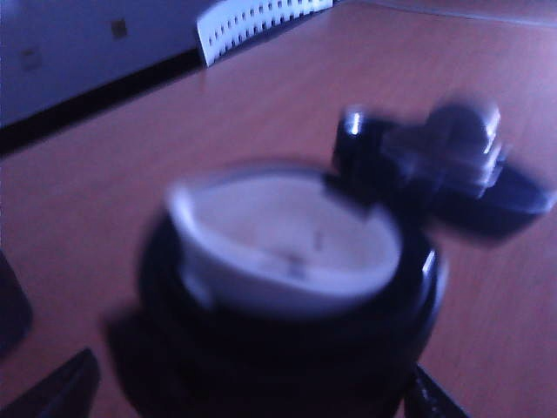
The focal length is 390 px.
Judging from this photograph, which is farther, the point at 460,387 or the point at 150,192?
the point at 150,192

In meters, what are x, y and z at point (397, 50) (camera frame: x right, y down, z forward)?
(0.220, -0.304, 0.770)

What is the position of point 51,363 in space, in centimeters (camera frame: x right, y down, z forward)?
(-15.9, 10.7, 27.2)

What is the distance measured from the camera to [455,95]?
615 millimetres

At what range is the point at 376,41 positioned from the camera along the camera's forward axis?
0.82 m

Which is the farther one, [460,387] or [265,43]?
[265,43]

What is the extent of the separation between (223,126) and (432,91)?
0.34m

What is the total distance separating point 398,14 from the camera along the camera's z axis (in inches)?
37.99

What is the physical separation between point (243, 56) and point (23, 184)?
1.503 feet

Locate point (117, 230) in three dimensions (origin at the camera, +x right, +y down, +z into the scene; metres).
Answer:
(-0.159, 0.022, 0.379)

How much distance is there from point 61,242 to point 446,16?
965 millimetres

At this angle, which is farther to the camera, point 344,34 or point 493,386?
point 344,34

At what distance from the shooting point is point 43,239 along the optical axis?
36.9cm

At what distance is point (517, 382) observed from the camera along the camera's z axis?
0.26 m

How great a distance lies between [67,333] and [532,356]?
33.4 centimetres

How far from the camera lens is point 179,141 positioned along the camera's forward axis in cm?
51.0

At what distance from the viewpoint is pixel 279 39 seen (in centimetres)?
82.9

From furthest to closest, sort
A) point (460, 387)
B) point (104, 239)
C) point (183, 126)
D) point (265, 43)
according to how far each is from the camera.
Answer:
1. point (265, 43)
2. point (183, 126)
3. point (104, 239)
4. point (460, 387)

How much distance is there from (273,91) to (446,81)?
0.29m

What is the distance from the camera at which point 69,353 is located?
0.914 ft

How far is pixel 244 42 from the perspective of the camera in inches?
32.93

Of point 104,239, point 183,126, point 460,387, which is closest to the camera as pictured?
point 460,387

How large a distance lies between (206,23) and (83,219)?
50.3 centimetres
